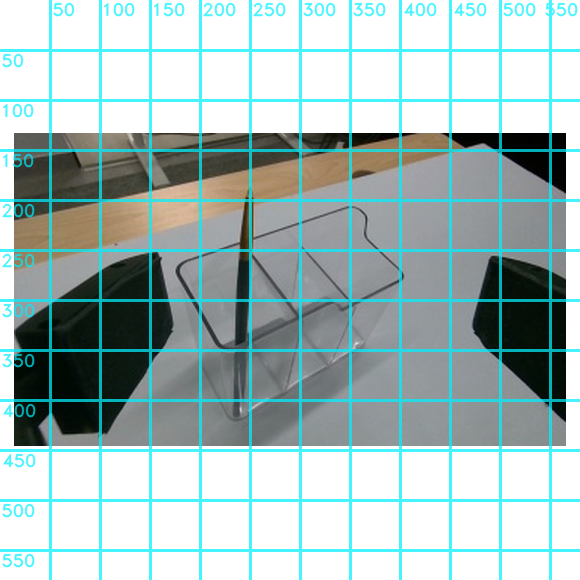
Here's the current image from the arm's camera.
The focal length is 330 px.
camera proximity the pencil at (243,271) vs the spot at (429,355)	the pencil at (243,271)
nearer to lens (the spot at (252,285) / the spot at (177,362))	the spot at (252,285)
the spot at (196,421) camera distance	22.1 centimeters
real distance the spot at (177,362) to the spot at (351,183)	31.4 centimeters
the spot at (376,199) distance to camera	41.1 centimeters
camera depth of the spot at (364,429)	22.6 centimeters
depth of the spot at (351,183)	42.9 centimeters
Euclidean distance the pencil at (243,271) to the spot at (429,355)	18.0 centimeters
